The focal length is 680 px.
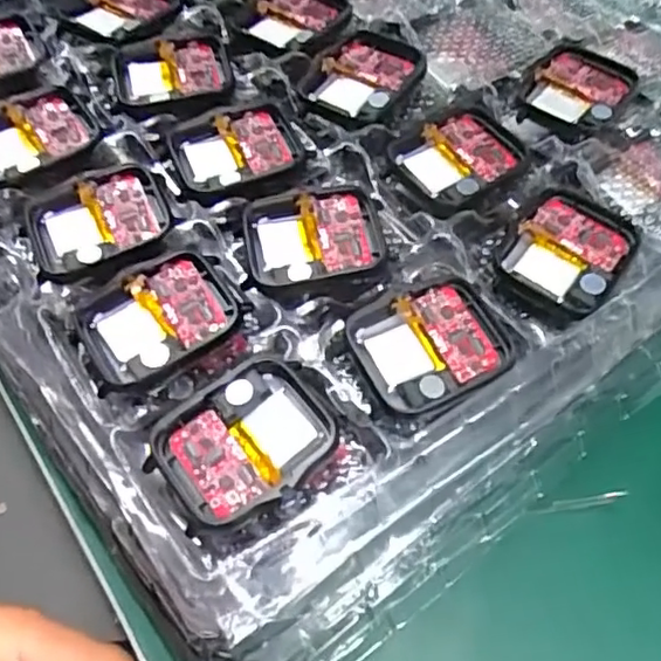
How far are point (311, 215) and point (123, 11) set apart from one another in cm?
14.1

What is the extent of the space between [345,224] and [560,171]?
0.255ft

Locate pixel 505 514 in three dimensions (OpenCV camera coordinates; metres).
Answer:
(0.063, 0.066, 0.239)

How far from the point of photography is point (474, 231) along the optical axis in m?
0.221

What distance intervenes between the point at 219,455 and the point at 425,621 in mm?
105

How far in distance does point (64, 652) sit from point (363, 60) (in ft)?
0.721

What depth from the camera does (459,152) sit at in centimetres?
23.6

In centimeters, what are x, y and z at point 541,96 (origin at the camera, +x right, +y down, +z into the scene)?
(7.9, -8.7, 25.0)

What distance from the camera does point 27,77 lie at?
26.9 cm

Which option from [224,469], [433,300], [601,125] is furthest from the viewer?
[601,125]

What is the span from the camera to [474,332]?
0.649ft

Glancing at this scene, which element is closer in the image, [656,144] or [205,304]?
[205,304]

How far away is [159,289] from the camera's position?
0.706ft

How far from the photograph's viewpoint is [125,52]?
274mm

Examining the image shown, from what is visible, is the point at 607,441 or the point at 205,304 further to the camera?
the point at 607,441

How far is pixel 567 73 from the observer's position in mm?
256

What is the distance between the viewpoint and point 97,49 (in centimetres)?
27.4

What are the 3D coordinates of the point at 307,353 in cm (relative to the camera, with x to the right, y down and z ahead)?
(-0.7, 0.7, 21.0)

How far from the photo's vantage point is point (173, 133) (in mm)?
249

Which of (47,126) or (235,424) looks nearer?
(235,424)

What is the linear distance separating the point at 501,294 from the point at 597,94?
0.100m

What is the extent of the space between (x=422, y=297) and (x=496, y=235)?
0.135ft

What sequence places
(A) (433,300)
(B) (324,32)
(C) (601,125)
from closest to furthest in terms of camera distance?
(A) (433,300), (C) (601,125), (B) (324,32)
